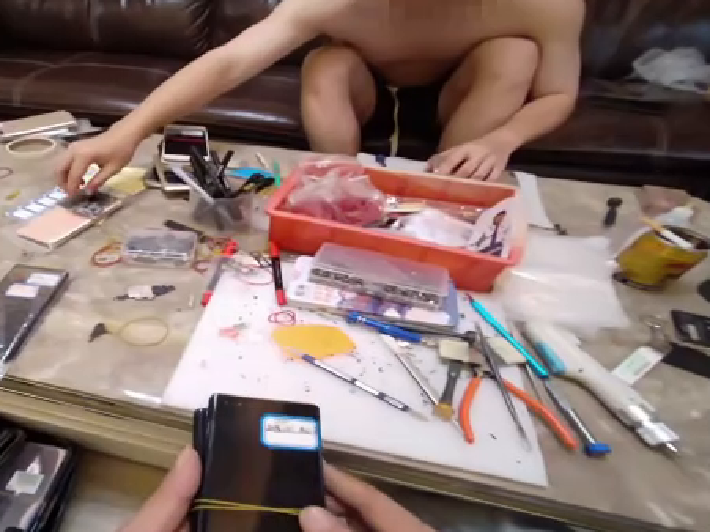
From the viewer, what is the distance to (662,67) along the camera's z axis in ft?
5.170

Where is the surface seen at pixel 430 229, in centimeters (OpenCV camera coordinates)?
(8.9, -6.4, 72.1)

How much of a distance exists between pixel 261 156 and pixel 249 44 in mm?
239

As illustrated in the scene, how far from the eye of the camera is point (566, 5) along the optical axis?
0.857m

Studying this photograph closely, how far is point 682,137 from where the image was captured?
1325mm

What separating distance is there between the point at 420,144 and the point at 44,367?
102.5cm

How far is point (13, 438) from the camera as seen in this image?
616 millimetres

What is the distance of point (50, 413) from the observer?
1.847ft

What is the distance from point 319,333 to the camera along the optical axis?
0.539 meters

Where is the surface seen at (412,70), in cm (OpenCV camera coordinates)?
(9.6, -50.0, 101.9)

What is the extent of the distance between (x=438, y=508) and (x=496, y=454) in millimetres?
122

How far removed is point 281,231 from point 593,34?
1.414 metres

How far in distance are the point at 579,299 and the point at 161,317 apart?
0.475 m

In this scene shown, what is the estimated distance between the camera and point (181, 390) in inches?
17.23

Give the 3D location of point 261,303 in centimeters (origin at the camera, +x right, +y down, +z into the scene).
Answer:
(-10.9, 5.8, 55.2)

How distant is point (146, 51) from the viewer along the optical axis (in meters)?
1.438

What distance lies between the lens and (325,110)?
3.089 ft
